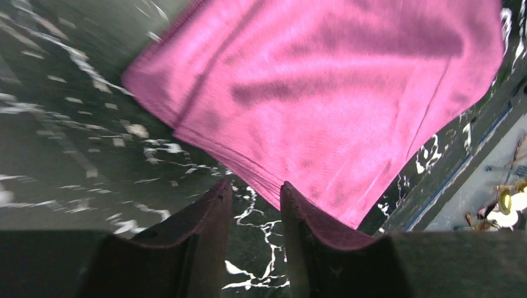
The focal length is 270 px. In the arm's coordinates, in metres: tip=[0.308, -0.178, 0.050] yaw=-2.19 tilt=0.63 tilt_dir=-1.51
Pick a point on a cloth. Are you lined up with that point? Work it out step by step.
Cloth: pixel (310, 87)
Going straight down, the gripper lands at: (231, 159)
Offset right in the image ≈ 0.059 m
Offset up in the image ≈ 0.040 m
Image right, in the arm's axes = (cos(yaw), sin(yaw)) = (cos(-2.19), sin(-2.19)) = (-0.580, -0.814)
Image up, in the arm's axes = (-sin(yaw), cos(yaw)) = (0.814, -0.580)
Move = offset right * image right + offset up * image up = 0.059 * (-0.580, -0.814) + 0.040 * (0.814, -0.580) = (-0.002, -0.071) m
Goal = tip + move = (0.308, -0.178) + (-0.002, -0.071) = (0.306, -0.249) m
Length of the move = sqrt((-0.002)^2 + (-0.071)^2) = 0.071 m
Lined up (within 0.02 m)? 0.071 >= 0.02, so no
